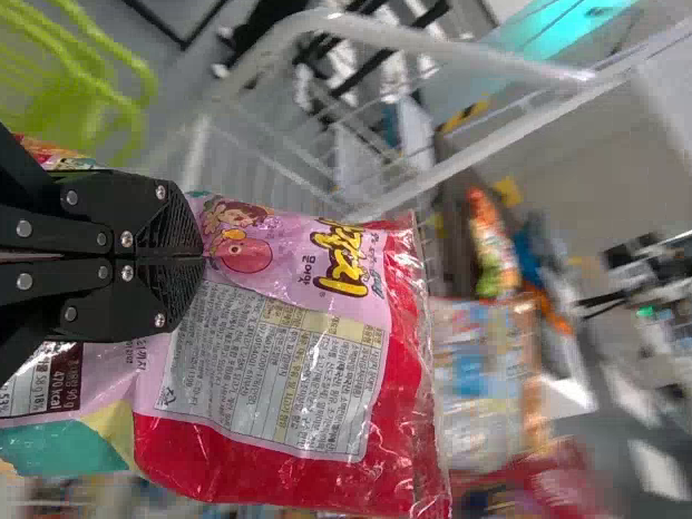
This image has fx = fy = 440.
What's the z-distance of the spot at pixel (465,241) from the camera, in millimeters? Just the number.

1368

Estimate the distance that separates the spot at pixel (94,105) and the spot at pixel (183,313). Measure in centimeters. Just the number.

36.8

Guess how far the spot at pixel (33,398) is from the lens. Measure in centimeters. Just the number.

13.3

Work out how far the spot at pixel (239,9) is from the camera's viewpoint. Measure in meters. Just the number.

2.339

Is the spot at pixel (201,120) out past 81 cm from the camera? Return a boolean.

False

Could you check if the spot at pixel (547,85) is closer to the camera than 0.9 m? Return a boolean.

True

